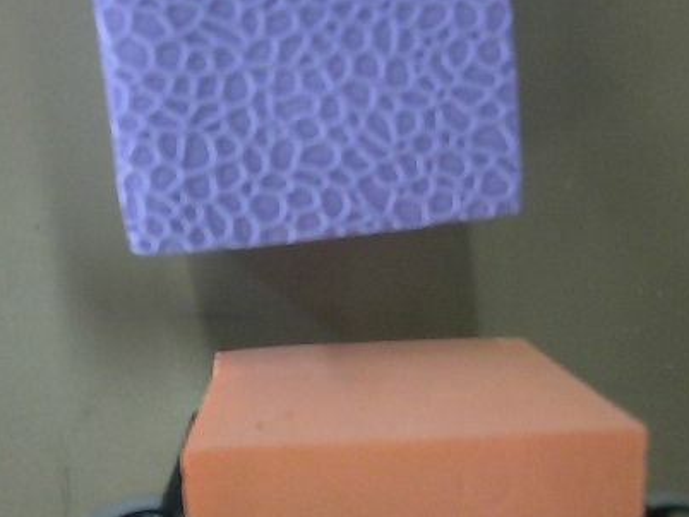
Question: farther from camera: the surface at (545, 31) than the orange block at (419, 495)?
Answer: yes

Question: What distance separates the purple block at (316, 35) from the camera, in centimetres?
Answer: Depth: 11.2 cm.

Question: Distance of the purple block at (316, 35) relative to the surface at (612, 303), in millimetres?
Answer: It's about 111 mm.

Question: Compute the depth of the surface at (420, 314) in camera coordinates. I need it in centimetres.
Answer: I'd estimate 18.6 cm.

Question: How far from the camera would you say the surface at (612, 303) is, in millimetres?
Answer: I'd estimate 189 mm.

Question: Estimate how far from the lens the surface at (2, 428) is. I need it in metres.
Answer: Around 0.183 m.

